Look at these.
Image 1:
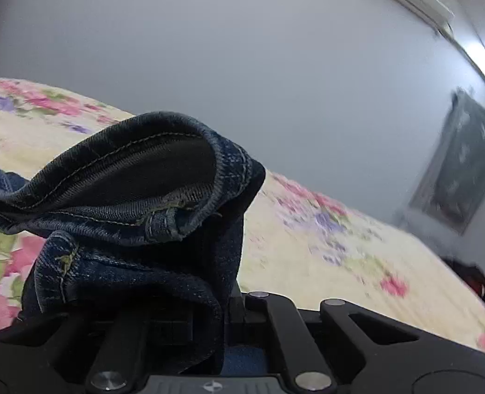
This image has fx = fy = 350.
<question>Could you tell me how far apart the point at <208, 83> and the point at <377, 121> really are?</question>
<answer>Estimated: 1.17 m.</answer>
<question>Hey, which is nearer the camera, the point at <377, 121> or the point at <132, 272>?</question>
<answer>The point at <132, 272>, by the look of it.</answer>
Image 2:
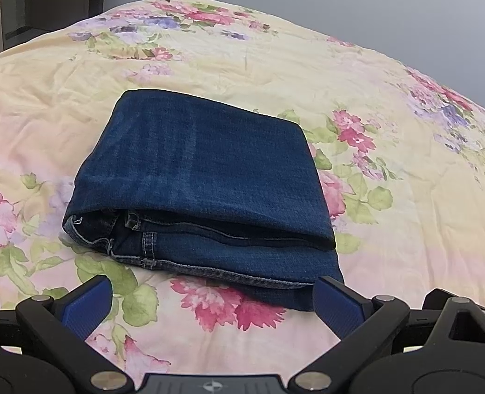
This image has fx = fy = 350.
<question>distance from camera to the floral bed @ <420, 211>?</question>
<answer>Maybe 0.45 m.</answer>
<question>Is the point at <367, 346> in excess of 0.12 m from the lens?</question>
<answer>no</answer>
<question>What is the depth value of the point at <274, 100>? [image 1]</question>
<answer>The depth is 2.08 m.</answer>
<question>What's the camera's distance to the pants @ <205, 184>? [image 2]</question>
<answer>Looks like 0.33 m.</answer>
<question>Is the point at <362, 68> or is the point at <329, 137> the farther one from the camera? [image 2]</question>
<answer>the point at <362, 68></answer>
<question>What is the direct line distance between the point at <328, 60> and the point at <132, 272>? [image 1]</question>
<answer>Just about 2.24 m.</answer>
